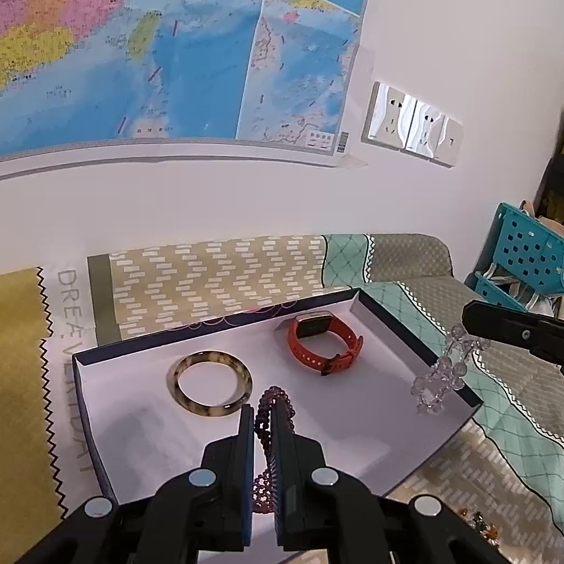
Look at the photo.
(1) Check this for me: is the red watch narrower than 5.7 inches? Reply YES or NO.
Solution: YES.
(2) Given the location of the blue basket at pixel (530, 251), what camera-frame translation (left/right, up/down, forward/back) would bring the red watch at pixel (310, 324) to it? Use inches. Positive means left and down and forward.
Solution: (-25.6, -7.9, 12.1)
